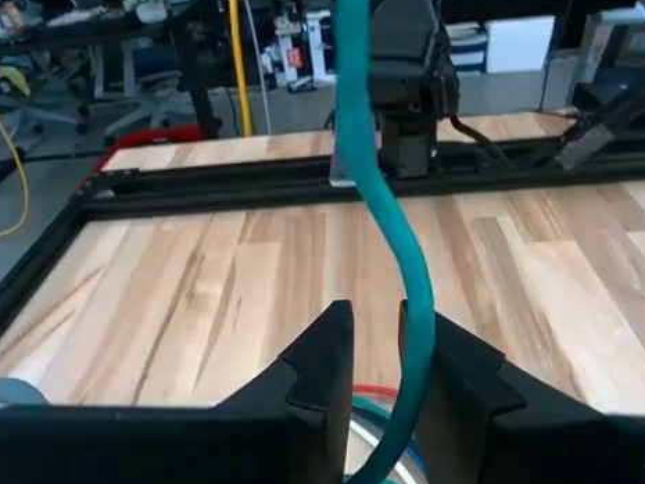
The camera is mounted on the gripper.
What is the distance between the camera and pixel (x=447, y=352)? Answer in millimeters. about 75mm
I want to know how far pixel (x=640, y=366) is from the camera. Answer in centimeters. about 28.8cm
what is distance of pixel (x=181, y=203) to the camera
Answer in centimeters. about 49.3cm
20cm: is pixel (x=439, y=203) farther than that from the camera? yes
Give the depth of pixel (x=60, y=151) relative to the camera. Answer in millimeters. about 2788mm
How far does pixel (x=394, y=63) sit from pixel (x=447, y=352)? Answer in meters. about 0.357m
